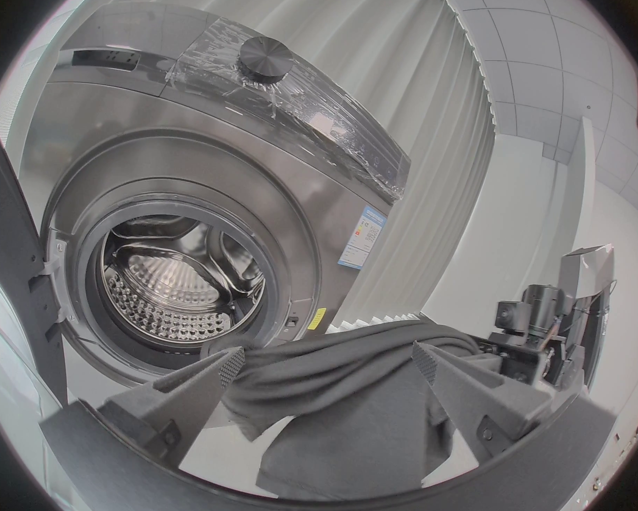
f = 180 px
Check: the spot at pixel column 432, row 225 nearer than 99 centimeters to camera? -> no
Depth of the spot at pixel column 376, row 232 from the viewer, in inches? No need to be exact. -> 13 inches
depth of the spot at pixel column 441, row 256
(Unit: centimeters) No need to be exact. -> 176 centimeters
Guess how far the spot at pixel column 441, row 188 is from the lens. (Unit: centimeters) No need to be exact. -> 118 centimeters
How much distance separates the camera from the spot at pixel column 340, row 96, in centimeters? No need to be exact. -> 19 centimeters
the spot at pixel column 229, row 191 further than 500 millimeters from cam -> no
